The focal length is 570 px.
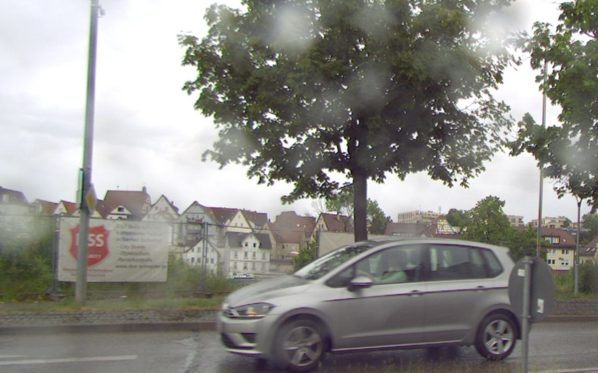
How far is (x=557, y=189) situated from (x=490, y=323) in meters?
13.0

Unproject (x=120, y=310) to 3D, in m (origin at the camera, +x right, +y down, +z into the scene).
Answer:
(-2.93, 2.01, 9.86)

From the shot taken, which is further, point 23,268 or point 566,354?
point 23,268

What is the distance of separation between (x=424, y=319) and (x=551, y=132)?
1216cm

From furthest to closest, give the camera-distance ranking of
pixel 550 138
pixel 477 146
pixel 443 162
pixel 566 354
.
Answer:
pixel 550 138 → pixel 443 162 → pixel 477 146 → pixel 566 354

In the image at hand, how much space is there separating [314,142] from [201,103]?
7.42 ft

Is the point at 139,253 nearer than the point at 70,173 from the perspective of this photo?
No

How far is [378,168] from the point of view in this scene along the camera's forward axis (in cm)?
1261

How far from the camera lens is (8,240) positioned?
15.0 metres

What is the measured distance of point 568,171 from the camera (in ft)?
57.3

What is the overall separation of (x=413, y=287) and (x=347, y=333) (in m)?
1.01

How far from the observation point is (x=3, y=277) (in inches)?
566

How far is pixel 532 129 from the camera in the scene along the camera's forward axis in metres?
18.6

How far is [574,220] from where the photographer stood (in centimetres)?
1554

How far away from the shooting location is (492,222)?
7271 centimetres

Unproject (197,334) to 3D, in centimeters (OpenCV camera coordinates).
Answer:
(-159, 228, 925)

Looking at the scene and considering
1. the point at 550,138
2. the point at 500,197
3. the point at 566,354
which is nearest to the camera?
the point at 566,354

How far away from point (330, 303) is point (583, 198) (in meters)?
14.2

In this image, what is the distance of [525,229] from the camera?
6883cm

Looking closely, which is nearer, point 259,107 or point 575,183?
point 259,107

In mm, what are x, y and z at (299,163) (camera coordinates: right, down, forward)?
(40, -433, 11779)

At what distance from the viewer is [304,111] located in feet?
34.8

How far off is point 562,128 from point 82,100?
13209mm
